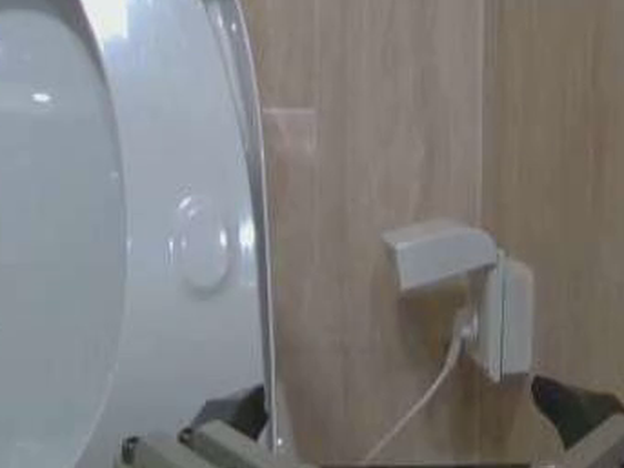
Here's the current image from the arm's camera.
estimated depth of pixel (606, 254) = 50.0 cm
estimated depth of pixel (111, 250) = 43.8 cm
estimated depth of pixel (279, 104) = 72.2 cm
estimated depth of pixel (128, 201) = 38.3 cm
estimated depth of pixel (422, 168) = 73.0 cm
estimated depth of pixel (28, 310) = 43.4 cm
pixel (231, 146) z distance from camera = 39.5 cm
